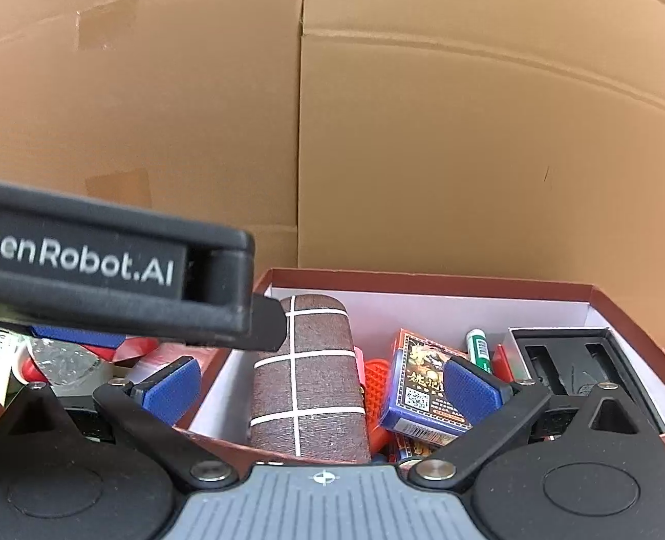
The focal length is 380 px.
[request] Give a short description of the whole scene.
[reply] A black gripper with blue pads on its fingers is in front of an open box with a reddish-brown rim and pale inner walls. The box holds an assortment of small items, and more things are partly visible to its left. Plain brown cardboard forms the background.
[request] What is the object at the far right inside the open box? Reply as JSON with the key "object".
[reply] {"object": "black tray"}
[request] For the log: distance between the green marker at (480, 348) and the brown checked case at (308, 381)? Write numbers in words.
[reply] One hundred forty-eight millimetres
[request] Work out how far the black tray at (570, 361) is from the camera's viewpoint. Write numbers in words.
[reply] Two hundred twenty-one millimetres
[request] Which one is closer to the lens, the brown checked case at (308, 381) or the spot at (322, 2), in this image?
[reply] The brown checked case at (308, 381)
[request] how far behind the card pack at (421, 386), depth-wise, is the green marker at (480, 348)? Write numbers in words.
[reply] Forty-five millimetres
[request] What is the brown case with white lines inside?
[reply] An open box
